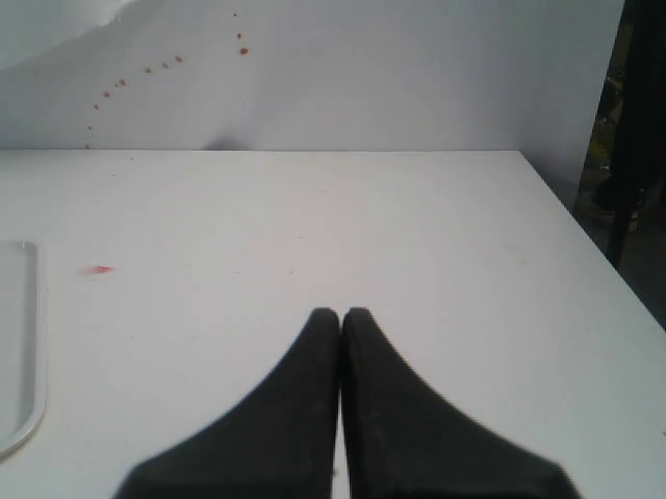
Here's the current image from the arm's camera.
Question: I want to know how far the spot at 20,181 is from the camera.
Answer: 642 mm

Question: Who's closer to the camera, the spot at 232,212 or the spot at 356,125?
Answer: the spot at 232,212

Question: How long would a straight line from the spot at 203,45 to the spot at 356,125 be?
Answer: 227 mm

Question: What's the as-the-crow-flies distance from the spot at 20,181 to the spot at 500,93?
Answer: 629 mm

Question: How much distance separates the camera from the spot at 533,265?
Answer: 495 mm

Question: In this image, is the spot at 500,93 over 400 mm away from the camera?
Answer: yep

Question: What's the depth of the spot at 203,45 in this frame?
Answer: 665 mm

